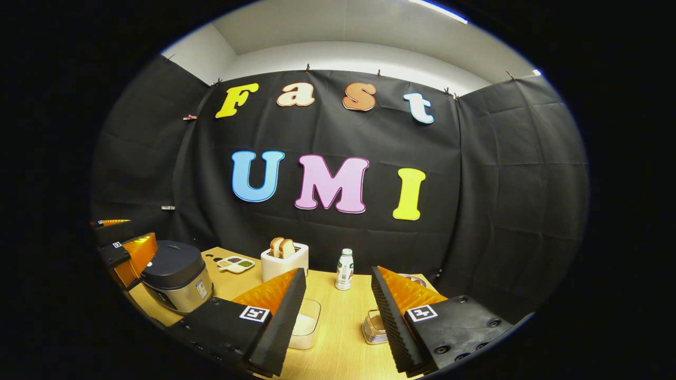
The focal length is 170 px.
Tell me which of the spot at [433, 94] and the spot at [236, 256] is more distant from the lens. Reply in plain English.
The spot at [433, 94] is farther.
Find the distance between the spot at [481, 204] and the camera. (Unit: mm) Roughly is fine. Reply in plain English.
Roughly 728 millimetres from the viewpoint.
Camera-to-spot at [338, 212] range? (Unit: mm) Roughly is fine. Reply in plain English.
Approximately 850 millimetres.
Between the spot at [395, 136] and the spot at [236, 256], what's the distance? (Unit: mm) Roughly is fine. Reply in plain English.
I get 1121 millimetres.
